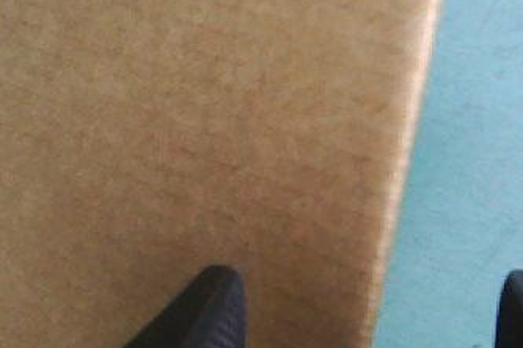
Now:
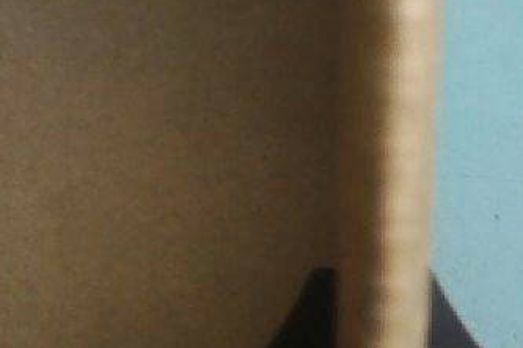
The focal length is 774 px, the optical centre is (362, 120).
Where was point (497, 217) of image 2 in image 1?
out of view
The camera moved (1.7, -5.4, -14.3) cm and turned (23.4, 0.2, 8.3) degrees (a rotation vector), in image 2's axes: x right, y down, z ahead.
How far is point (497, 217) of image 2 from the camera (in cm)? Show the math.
Match in image 1: out of view, so can't triangulate
Depth by eye ≈ 38.6 cm
